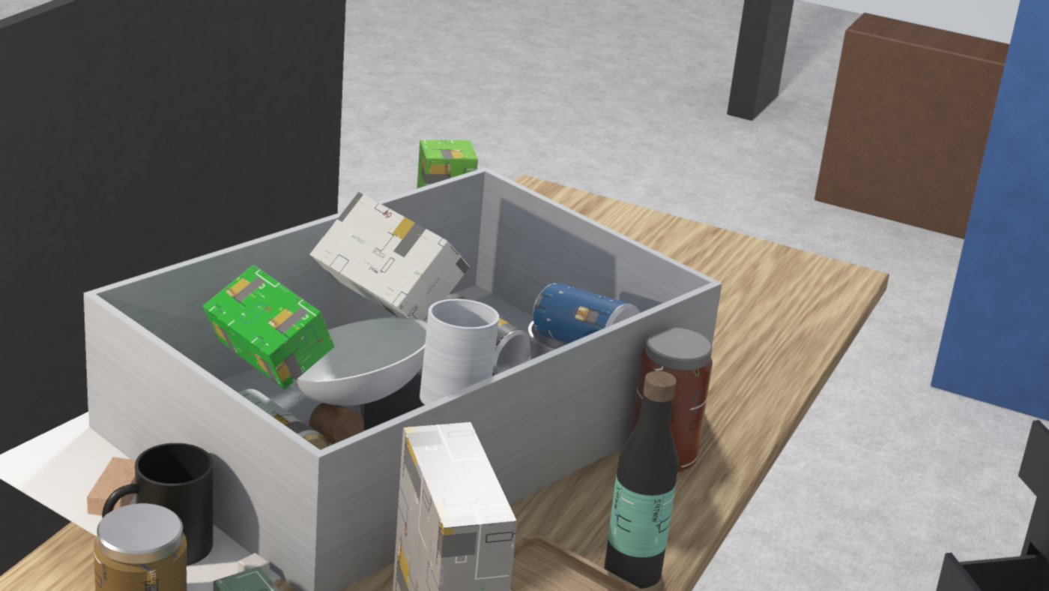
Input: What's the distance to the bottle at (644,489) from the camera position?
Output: 1.65 m
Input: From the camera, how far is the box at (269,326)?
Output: 1.77 m
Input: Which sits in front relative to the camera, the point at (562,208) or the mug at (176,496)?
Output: The mug at (176,496)
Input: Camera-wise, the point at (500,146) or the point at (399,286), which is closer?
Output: The point at (399,286)
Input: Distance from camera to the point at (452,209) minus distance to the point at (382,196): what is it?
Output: -2.19 m
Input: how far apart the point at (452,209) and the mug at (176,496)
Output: 0.66 m
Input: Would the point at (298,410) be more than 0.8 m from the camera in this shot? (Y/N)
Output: Y
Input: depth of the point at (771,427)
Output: 2.00 m
